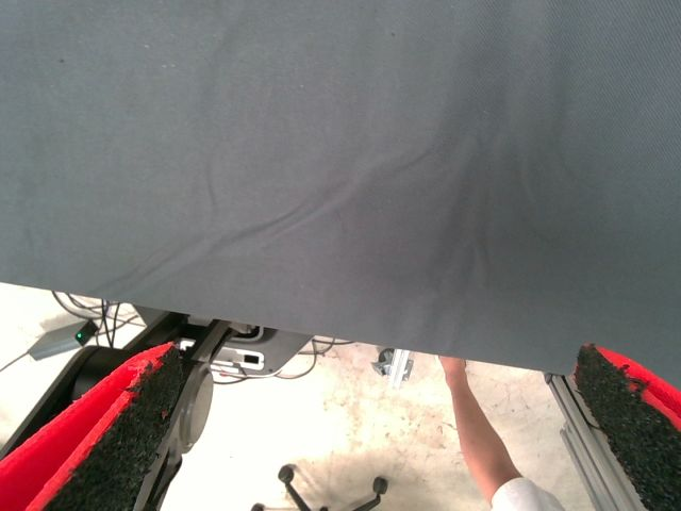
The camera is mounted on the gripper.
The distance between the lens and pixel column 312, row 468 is 184.4 centimeters.
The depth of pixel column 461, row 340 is 28.7 centimeters.
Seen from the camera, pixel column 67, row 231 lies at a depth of 25.5 centimeters.
